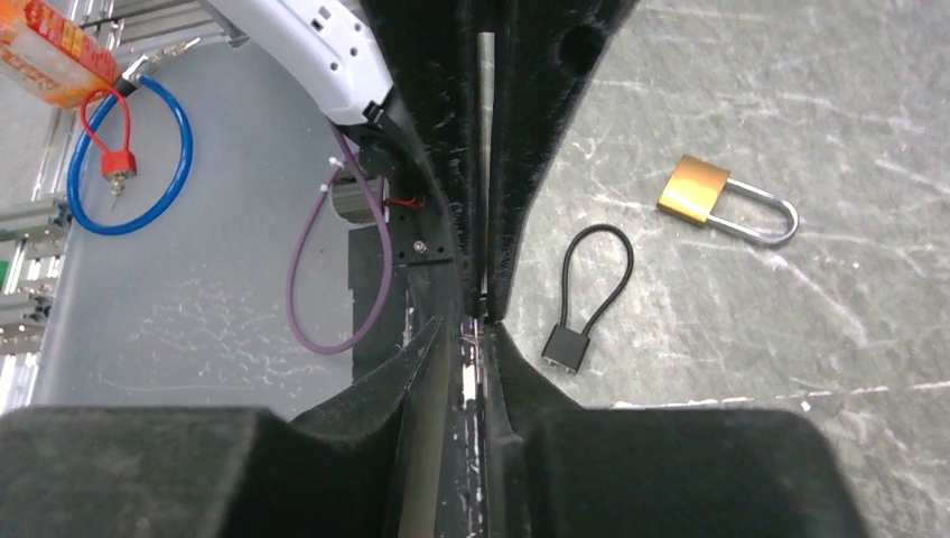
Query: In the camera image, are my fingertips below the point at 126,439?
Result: No.
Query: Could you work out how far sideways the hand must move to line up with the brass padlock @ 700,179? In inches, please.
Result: Right by 7.9 in.
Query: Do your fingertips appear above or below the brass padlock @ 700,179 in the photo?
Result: Below.
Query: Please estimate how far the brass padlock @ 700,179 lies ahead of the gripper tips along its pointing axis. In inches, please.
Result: Around 10.3 in.
